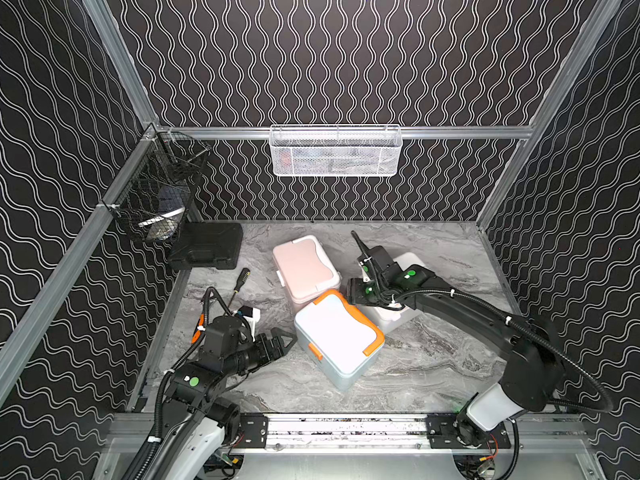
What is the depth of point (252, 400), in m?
0.813
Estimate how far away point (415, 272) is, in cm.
60.2
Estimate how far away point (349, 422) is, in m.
0.782
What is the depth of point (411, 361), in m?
0.877
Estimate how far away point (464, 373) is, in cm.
85.5
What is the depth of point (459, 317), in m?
0.513
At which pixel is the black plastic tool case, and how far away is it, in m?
(220, 244), 1.093 m
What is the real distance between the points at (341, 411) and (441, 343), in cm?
36.2
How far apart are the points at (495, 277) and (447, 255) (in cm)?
17.8
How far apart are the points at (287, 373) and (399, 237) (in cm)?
66.4
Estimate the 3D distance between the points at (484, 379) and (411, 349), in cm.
21.1
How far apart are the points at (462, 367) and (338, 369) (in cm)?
39.8
